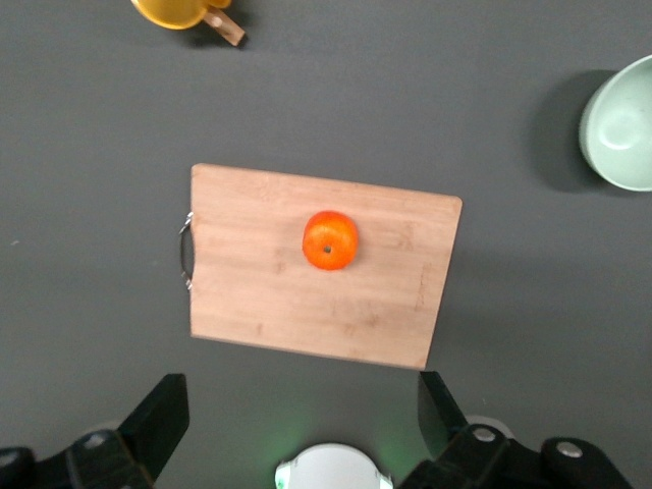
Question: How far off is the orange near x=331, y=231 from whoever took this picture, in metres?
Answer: About 0.440 metres

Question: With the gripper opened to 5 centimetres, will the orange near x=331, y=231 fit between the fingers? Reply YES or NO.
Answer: NO

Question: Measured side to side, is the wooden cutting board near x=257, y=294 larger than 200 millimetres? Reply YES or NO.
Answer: YES

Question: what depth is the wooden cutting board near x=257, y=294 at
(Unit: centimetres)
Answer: About 53.0 centimetres

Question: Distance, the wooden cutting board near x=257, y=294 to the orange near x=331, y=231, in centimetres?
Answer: About 15.6 centimetres

